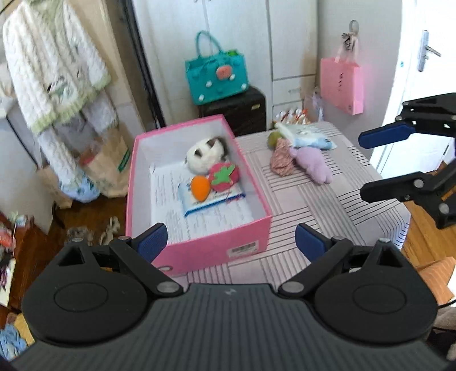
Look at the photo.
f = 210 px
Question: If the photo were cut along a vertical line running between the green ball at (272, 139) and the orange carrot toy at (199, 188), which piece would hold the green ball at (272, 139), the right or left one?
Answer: right

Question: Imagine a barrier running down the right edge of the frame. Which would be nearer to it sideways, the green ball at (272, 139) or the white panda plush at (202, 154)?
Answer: the green ball

